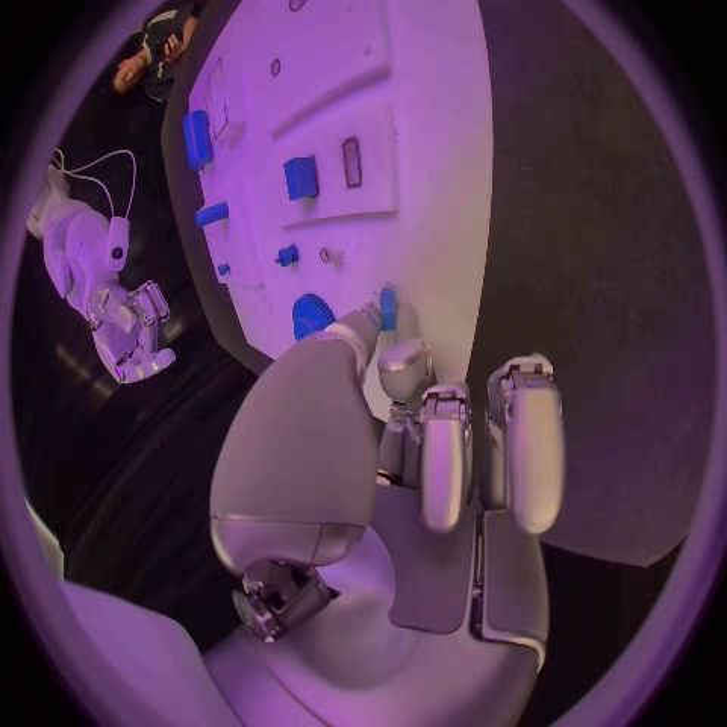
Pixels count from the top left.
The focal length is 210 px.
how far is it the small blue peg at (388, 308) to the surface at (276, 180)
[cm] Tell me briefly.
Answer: Going straight from the small blue peg at (388, 308) to the surface at (276, 180) covers 13.7cm.
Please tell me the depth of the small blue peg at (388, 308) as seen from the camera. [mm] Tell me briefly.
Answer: Along the camera's viewing axis, the small blue peg at (388, 308) is 137mm out.
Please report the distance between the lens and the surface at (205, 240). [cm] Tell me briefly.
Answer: The distance between the lens and the surface at (205, 240) is 30.3cm.
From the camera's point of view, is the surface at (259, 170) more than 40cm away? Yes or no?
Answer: no
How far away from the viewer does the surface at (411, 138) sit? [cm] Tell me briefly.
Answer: From where the picture was taken, the surface at (411, 138) is about 8.7cm away.
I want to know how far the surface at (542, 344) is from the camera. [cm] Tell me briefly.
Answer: From where the picture was taken, the surface at (542, 344) is about 10.1cm away.
